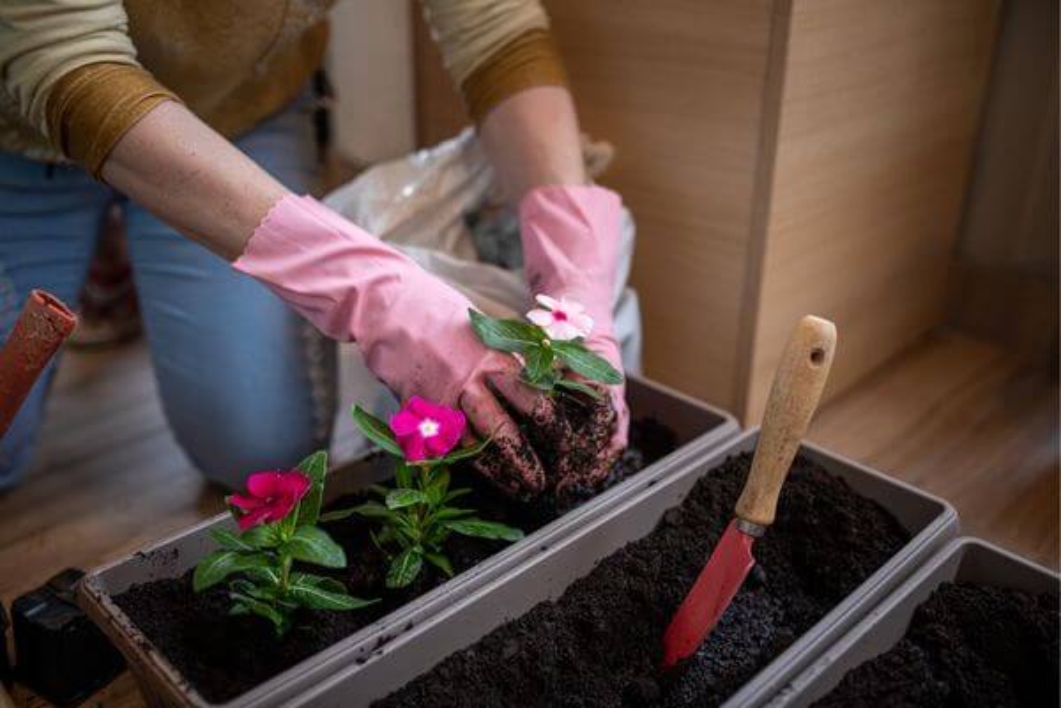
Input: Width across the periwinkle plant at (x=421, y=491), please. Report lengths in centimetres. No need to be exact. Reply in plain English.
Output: The breadth of the periwinkle plant at (x=421, y=491) is about 13cm.
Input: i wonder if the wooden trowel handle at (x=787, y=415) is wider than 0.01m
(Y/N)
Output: Y
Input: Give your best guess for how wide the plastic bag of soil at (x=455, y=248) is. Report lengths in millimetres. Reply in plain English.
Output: The real-world width of the plastic bag of soil at (x=455, y=248) is close to 326mm.
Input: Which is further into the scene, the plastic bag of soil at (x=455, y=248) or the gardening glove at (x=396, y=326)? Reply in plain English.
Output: Of the two, the plastic bag of soil at (x=455, y=248) and the gardening glove at (x=396, y=326), the farther is the plastic bag of soil.
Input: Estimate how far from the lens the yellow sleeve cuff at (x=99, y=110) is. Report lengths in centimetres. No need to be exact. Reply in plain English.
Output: The yellow sleeve cuff at (x=99, y=110) has a depth from the camera of 113cm.
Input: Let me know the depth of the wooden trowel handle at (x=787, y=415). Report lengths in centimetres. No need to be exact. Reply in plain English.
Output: The camera sees the wooden trowel handle at (x=787, y=415) at a depth of 96cm.
